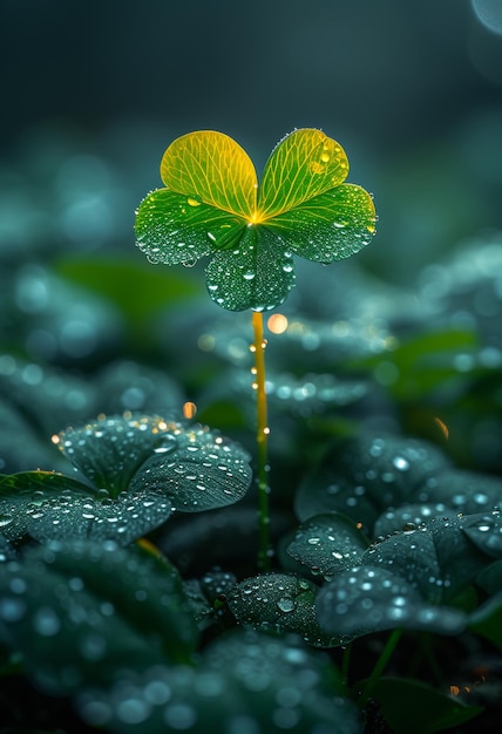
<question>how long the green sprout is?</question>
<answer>Approximately 0.049m</answer>
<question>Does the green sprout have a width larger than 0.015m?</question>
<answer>Yes</answer>
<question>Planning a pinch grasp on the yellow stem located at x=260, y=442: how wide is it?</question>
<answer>Approximately 0.001m</answer>
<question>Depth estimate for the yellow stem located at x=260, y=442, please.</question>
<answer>Approximately 0.131m</answer>
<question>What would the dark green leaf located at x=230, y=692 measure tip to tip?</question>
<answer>Approximately 0.022m</answer>
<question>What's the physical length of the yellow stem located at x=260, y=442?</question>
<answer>Approximately 0.031m</answer>
